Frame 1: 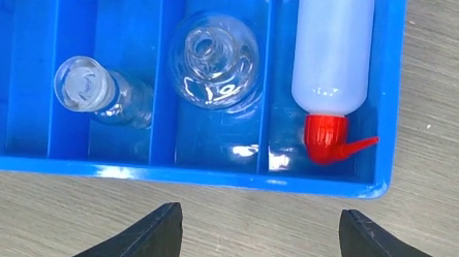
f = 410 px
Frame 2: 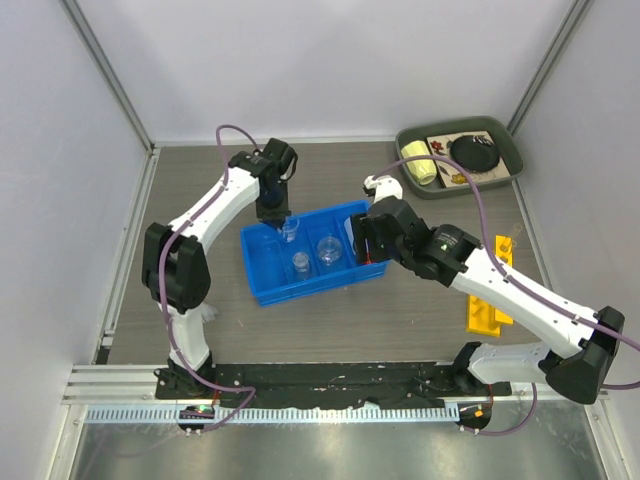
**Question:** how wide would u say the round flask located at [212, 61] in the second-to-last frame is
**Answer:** Approximately 66 mm.

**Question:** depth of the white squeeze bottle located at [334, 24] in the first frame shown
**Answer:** Approximately 297 mm.

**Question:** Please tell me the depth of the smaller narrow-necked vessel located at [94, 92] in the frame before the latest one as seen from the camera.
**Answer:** Approximately 274 mm.

